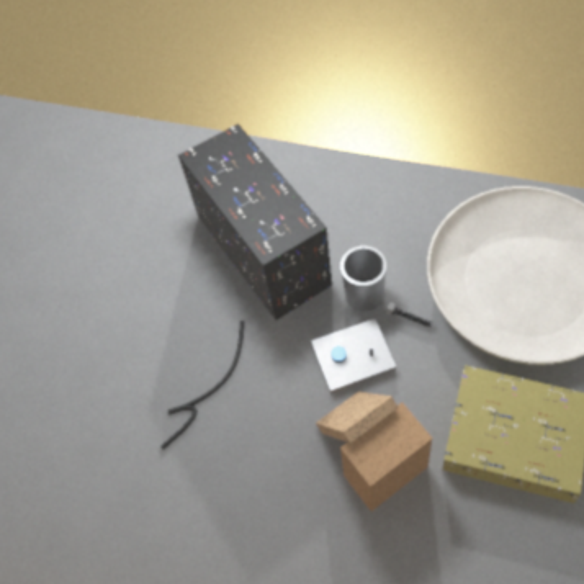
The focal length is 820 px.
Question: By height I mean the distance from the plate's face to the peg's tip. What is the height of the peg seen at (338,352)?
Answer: About 0.4 inches.

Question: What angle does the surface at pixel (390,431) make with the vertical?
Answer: About 90 degrees.

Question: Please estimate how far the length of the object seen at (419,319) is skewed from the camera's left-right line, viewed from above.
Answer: About 27 degrees.

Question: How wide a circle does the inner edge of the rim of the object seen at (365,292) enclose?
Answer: About 2.1 inches.

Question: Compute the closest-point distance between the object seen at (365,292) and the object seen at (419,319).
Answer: About 0.5 inches.

